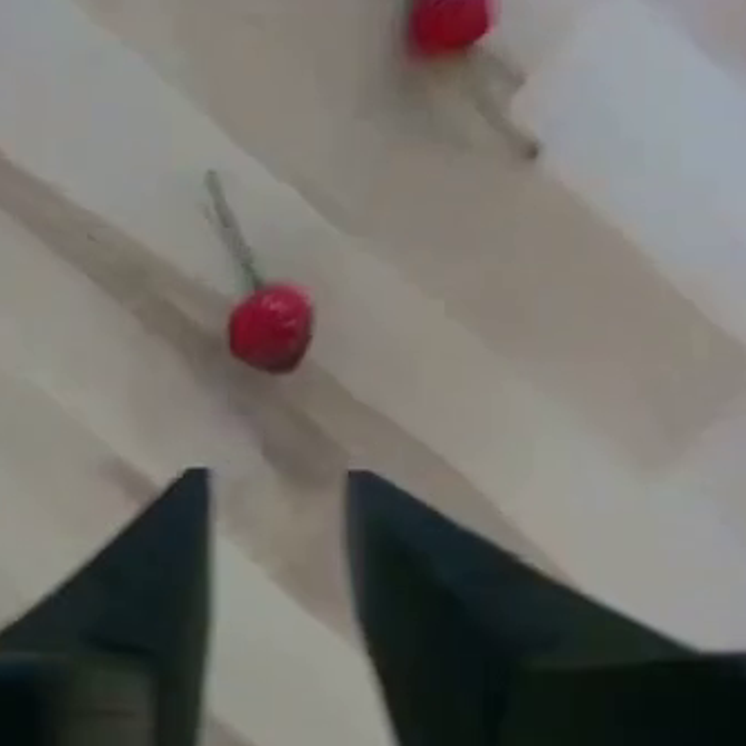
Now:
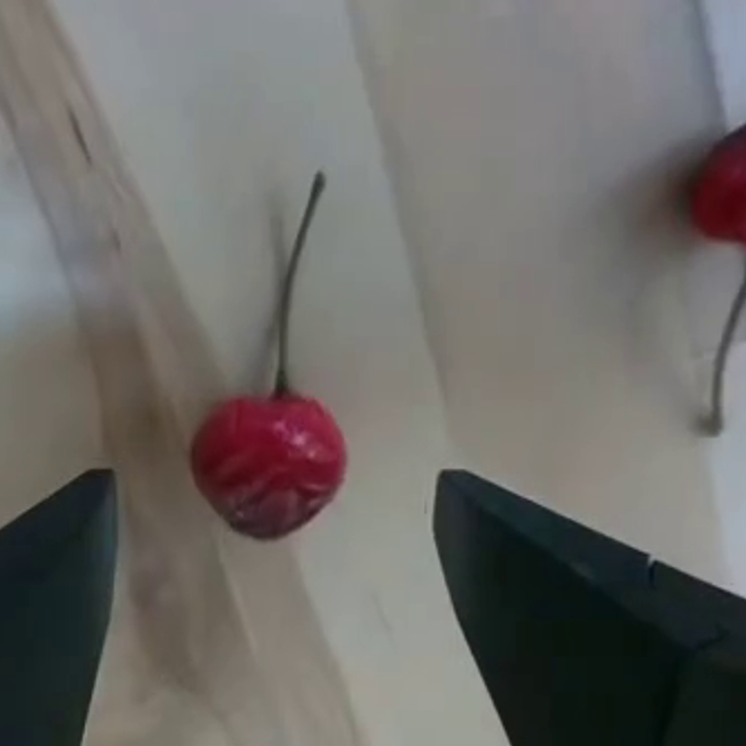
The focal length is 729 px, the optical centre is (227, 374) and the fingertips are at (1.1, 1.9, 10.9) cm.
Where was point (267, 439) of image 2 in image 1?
[264, 317]
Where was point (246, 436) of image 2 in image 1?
[253, 321]
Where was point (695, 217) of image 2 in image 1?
[419, 51]
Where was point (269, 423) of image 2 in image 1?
[257, 307]
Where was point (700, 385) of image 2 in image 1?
[509, 132]
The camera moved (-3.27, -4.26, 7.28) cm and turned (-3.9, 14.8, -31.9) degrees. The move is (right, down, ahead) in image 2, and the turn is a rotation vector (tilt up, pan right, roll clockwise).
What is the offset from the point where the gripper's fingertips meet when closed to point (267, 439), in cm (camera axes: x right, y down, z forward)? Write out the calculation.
Same point in image 1: (264, 317)
Lens distortion: small
Corrected for the turn = (264, 317) rotated by (3.9, -14.8, 31.9) degrees = (122, 245)
Parallax in y = 245 - 439 = -194 px
Pixels from centre = 245 - 374 = -129 px
Depth = (focal length · move down - pixels from centre · move ahead) / parallax = (729 · (-4.26) - (-129) · 7.28) / (-194) = (-3105.54 - (-939.12)) / (-194) = -2166.42 / (-194) = 11.2 cm
Right of the camera = (x - centre x) · depth / focal length = (267 - 227) · 11.2 / 729 = 0.6 cm
Down from the camera = (y - centre y) · depth / focal length = (439 - 374) · 11.2 / 729 = 1.0 cm
Offset = (right, down, depth) - fingertips = (0.6, 1.0, 11.2) - (1.1, 1.9, 10.9) = (-0.5, -0.9, 0.3) cm
If I closed now, would that point be between the fingertips? maybe
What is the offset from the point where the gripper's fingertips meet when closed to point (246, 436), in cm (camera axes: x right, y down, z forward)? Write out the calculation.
Same point in image 1: (253, 321)
Lens distortion: small
Corrected for the turn = (253, 321) rotated by (3.9, -14.8, 31.9) degrees = (110, 242)
Parallax in y = 242 - 436 = -194 px
Pixels from centre = 242 - 374 = -132 px
Depth = (focal length · move down - pixels from centre · move ahead) / parallax = (729 · (-4.26) - (-132) · 7.28) / (-194) = (-3105.54 - (-960.96)) / (-194) = -2144.58 / (-194) = 11.1 cm
Right of the camera = (x - centre x) · depth / focal length = (246 - 227) · 11.1 / 729 = 0.3 cm
Down from the camera = (y - centre y) · depth / focal length = (436 - 374) · 11.1 / 729 = 0.9 cm
Offset = (right, down, depth) - fingertips = (0.3, 0.9, 11.1) - (1.1, 1.9, 10.9) = (-0.8, -1.0, 0.2) cm
If I closed now, would that point be between the fingertips? yes
